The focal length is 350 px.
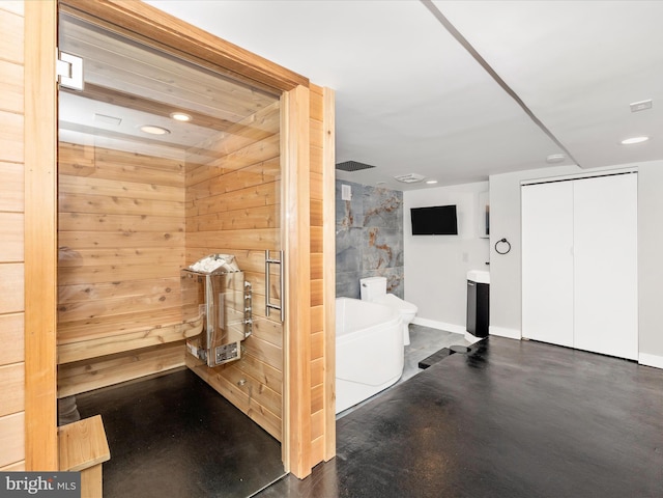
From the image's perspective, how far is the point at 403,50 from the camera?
1582 millimetres

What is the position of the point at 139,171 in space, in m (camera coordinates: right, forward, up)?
(-1.17, 2.10, 0.47)

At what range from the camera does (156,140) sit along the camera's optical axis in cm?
205

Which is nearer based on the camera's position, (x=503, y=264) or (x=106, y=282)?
(x=106, y=282)

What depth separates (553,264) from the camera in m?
4.05

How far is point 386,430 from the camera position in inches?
90.5

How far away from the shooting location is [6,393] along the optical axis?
3.38 feet

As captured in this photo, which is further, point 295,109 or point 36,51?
point 295,109

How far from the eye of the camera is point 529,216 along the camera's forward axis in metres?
4.22

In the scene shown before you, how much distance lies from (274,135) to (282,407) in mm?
1532

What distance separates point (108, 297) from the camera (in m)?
1.95

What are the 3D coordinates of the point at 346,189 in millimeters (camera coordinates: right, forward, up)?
(211, 4855, 838)

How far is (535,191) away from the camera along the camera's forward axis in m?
4.19

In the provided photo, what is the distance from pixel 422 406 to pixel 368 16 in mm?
2504

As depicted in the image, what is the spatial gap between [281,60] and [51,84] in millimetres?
947

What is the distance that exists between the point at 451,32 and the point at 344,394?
8.29ft

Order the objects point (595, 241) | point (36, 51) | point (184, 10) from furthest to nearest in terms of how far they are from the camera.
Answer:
point (595, 241), point (184, 10), point (36, 51)

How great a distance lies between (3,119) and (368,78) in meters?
1.53

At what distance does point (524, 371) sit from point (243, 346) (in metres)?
2.67

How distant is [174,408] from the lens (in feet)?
7.19

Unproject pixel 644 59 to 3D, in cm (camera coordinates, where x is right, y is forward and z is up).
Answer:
(141, 155, 85)

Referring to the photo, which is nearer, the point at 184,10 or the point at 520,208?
the point at 184,10

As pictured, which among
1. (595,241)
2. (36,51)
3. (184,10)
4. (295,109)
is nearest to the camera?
(36,51)
